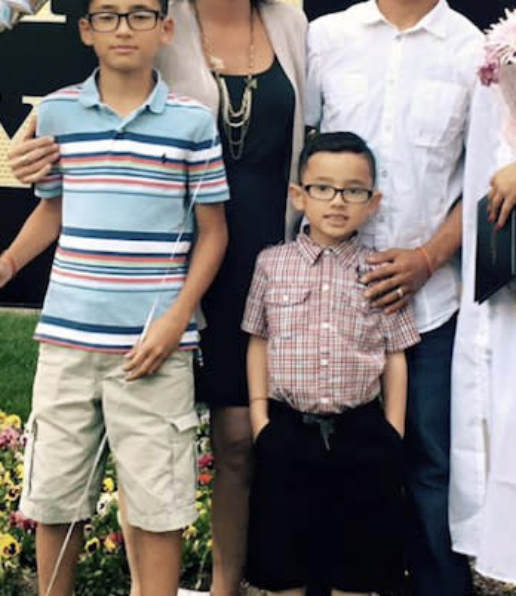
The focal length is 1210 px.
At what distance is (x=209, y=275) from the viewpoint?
2.81 metres

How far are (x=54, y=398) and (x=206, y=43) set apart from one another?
95 cm

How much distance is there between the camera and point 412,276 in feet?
9.48

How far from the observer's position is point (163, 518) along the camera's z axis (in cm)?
279

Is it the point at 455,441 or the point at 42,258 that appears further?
the point at 42,258

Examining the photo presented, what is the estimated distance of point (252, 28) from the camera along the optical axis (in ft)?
10.0

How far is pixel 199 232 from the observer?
2.83 meters

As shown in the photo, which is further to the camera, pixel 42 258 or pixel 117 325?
pixel 42 258

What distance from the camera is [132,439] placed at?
2789mm

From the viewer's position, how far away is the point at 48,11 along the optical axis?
4.91m

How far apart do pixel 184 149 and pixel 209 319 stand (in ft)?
1.62

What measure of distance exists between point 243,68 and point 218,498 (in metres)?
1.12

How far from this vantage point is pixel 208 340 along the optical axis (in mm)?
3055

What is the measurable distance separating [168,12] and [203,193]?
1.67 feet

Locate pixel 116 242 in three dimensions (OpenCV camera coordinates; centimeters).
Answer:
(-32, -13, 274)

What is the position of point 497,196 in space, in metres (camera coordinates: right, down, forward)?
(0.54, -0.23, 2.69)

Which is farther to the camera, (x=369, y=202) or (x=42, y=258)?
(x=42, y=258)

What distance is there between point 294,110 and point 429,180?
38 centimetres

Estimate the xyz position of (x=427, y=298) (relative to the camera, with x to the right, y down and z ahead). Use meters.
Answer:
(0.42, 0.00, 2.98)

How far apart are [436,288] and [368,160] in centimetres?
38

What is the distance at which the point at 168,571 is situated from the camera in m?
2.86
